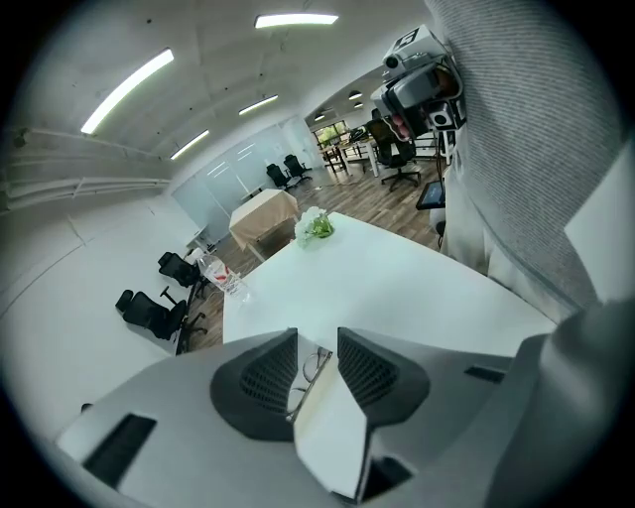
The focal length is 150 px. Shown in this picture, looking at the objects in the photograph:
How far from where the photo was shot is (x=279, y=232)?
3.00m

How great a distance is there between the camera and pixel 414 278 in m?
0.29

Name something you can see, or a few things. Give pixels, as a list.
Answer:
- glasses [316,364]

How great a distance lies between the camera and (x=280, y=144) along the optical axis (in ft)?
15.06

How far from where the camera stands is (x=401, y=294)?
27.8cm

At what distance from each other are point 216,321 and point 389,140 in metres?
3.42

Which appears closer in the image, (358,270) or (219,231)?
(358,270)

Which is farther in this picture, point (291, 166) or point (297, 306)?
point (291, 166)

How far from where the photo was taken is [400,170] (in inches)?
82.32

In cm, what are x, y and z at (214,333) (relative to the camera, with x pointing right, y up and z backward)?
(-135.0, -103.6, -157.3)

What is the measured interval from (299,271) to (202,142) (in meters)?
6.05

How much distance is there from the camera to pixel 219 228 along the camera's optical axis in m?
4.78

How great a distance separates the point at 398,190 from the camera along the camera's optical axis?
82.89 inches

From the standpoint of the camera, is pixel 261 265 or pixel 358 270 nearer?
pixel 358 270

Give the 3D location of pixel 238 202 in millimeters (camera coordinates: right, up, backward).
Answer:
(-2848, 1826, -4779)

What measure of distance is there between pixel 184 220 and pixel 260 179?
2986mm

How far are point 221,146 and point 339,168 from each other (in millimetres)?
4044

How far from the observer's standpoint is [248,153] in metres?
4.29
